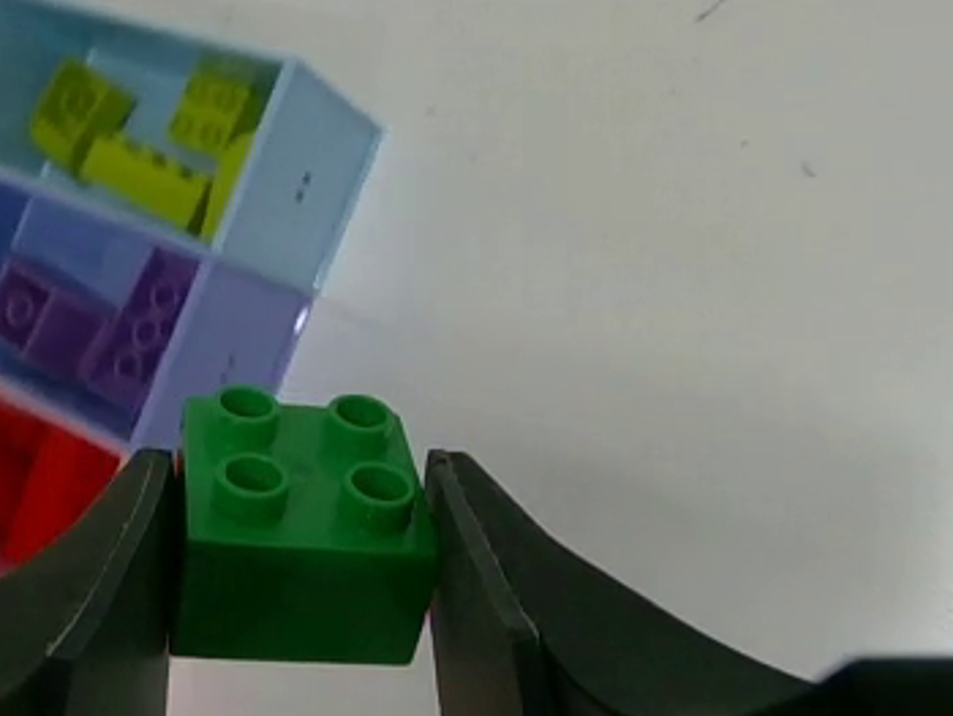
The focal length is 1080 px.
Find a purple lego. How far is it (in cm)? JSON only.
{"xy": [47, 319], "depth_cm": 43.8}
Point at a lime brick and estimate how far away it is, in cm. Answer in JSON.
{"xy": [83, 104], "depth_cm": 47.4}
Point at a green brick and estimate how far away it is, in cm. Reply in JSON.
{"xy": [309, 537], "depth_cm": 12.4}
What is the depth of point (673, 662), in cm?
7.6
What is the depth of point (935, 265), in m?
0.333
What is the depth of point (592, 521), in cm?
36.6
